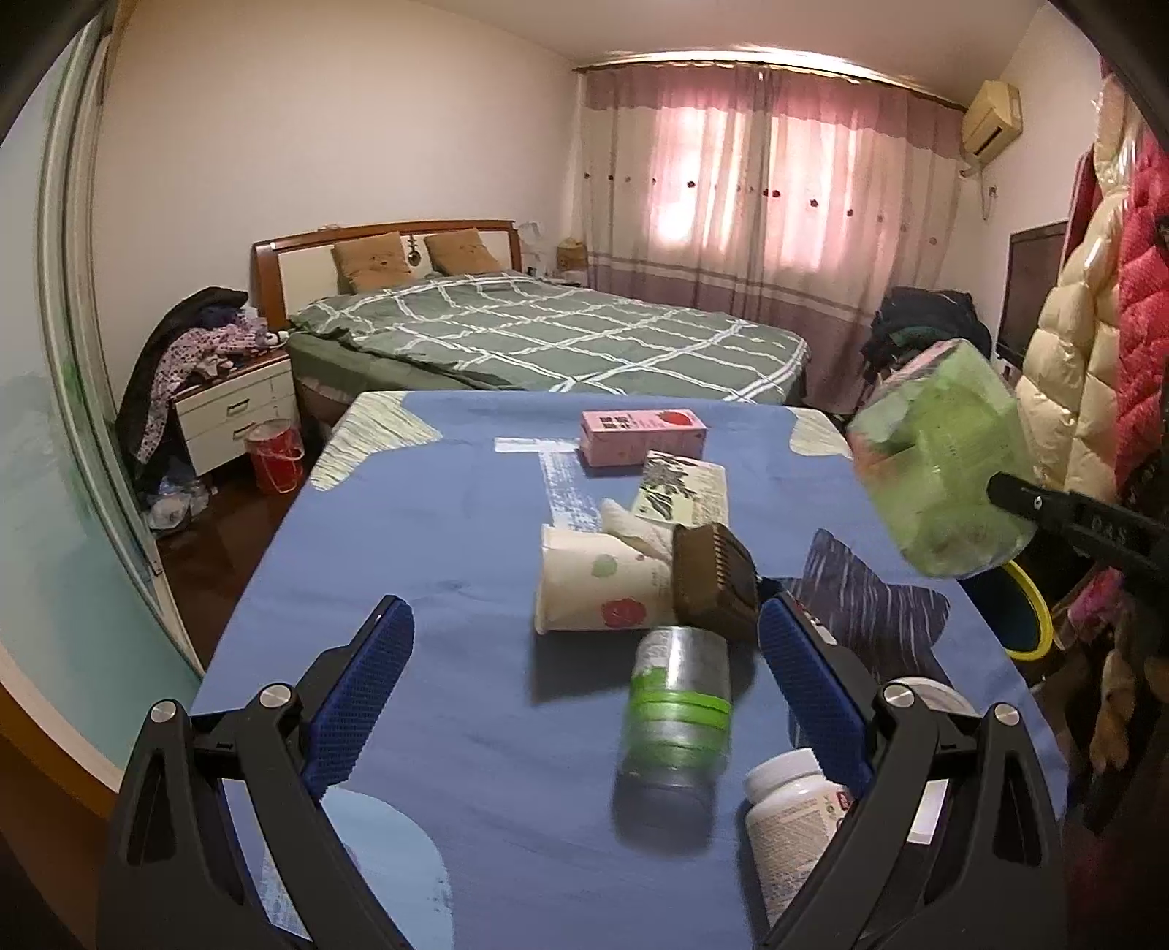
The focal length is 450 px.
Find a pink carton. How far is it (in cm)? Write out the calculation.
Position in the image: (644, 435)
Edges: (579, 441), (706, 437)
Apparent size = √((706 − 579)² + (441 − 437)²) = 127 px
Actual size ≈ 13.1 cm
Depth = focal length × actual size ÷ apparent size = 450 × 13.1 ÷ 127 = 46.4 cm
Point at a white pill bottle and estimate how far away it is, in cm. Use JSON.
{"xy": [793, 812], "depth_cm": 13.4}
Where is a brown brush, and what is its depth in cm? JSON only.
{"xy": [713, 574], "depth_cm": 23.2}
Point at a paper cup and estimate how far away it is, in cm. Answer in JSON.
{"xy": [600, 589], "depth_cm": 23.7}
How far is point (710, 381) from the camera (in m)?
1.28
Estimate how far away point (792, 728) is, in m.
0.21
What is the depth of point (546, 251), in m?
3.39
